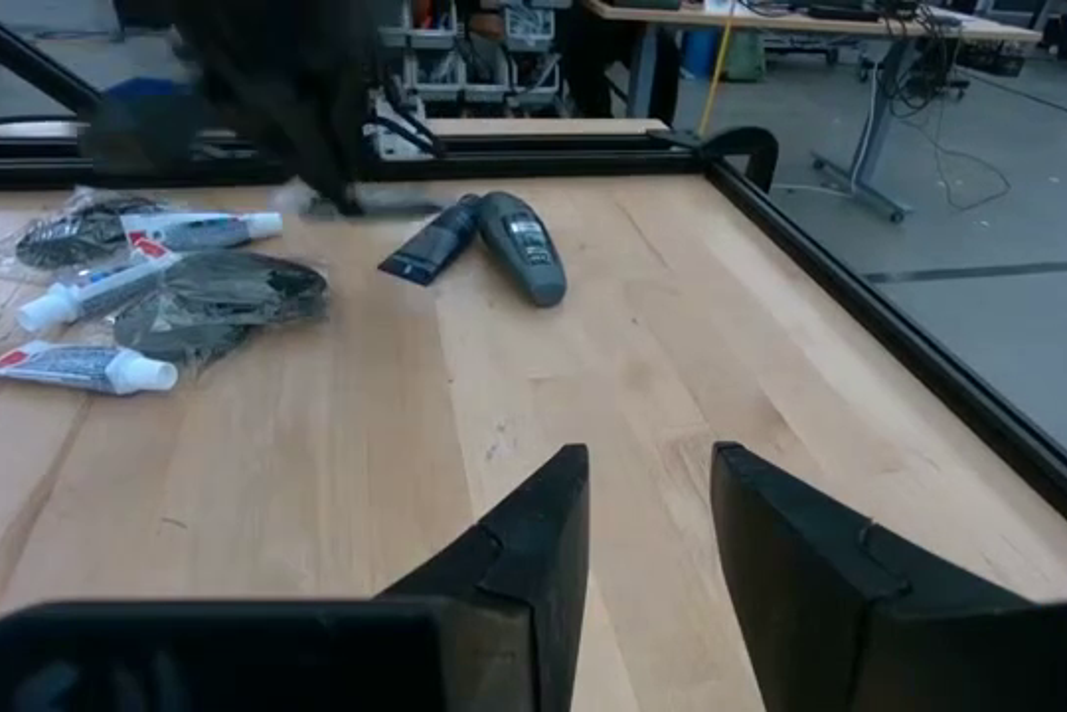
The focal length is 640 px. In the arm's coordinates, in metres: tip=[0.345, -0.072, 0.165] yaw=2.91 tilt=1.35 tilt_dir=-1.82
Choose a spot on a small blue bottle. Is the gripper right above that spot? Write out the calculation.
Small blue bottle: pixel (431, 242)
Going straight down, the gripper lands: below the image
Gap right in the image ≈ -0.121 m
Gap up in the image ≈ 0.368 m
Image right, in the arm's axes = (cos(yaw), sin(yaw)) = (cos(2.91), sin(2.91)) = (-0.973, 0.230)
Image up, in the arm's axes = (-sin(yaw), cos(yaw)) = (-0.230, -0.973)
Move = gap right × image right + gap up × image up = -0.121 × (-0.973, 0.230) + 0.368 × (-0.230, -0.973) = (0.033, -0.386) m
Goal = tip + move = (0.345, -0.072) + (0.033, -0.386) = (0.378, -0.458) m
Distance to move = √(0.033² + (-0.386)²) = 0.387 m
Lined up (within 0.02 m)? 0.387 ≥ 0.02, so no
